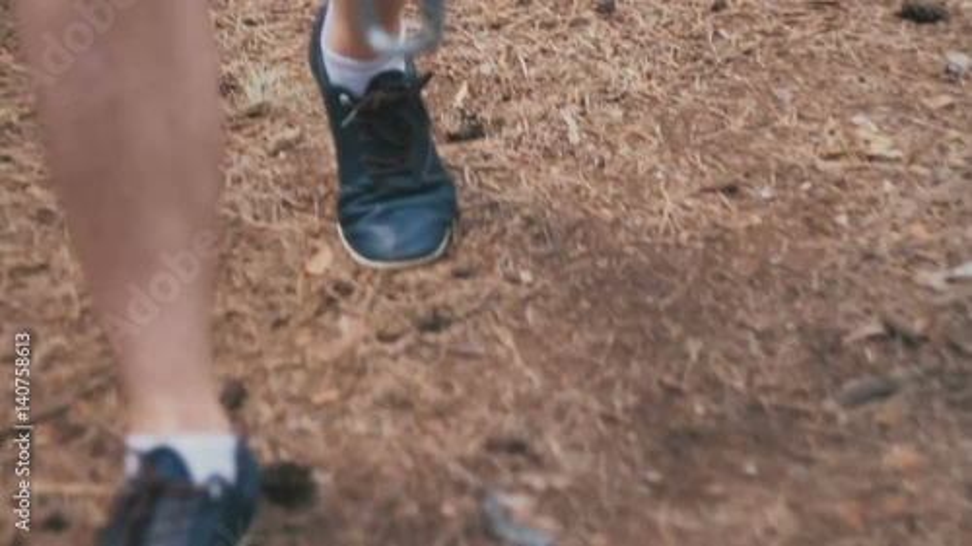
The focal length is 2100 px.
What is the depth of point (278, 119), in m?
2.157
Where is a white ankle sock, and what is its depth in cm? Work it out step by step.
Position in the image: (191, 451)
Endpoints: (127, 445), (236, 457)
Size in pixels = √((236 − 127)² + (457 − 445)²) = 110 px
True size ≈ 7.9 cm
Distance from the camera = focal length × true size / size in pixels = 2100 × 7.9 / 110 = 150.8 cm
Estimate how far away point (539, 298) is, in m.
1.856
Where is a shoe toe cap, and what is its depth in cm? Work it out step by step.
Position in the image: (397, 238)
Endpoints: (343, 241), (451, 234)
Size in pixels = √((451 − 343)² + (241 − 234)²) = 108 px
True size ≈ 9.9 cm
Distance from the camera = focal length × true size / size in pixels = 2100 × 9.9 / 108 = 192.5 cm
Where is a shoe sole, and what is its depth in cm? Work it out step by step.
Position in the image: (397, 263)
Endpoints: (350, 255), (448, 249)
Size in pixels = √((448 − 350)² + (255 − 249)²) = 98 px
True size ≈ 8.8 cm
Distance from the camera = focal length × true size / size in pixels = 2100 × 8.8 / 98 = 188.6 cm
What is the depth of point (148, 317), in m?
1.502
